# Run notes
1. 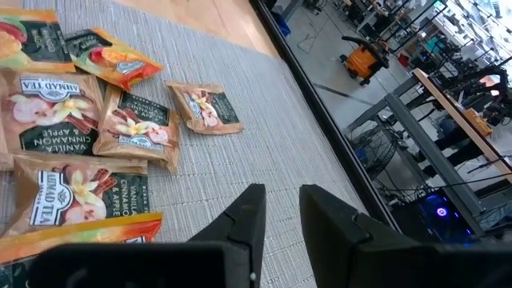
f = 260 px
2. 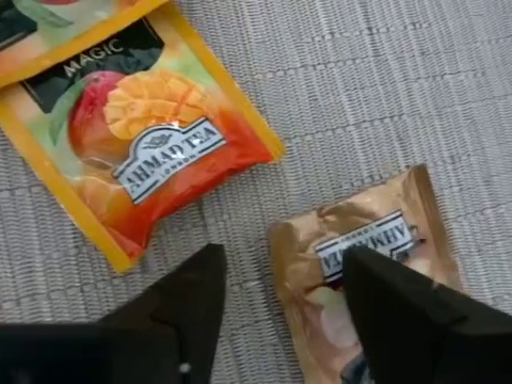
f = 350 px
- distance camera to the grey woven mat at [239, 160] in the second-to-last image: 267 mm.
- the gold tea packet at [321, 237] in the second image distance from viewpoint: 111 mm.
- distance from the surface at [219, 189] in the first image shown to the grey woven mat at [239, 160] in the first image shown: 47 mm.
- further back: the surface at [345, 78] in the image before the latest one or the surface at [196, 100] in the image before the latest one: The surface at [345, 78] in the image before the latest one.
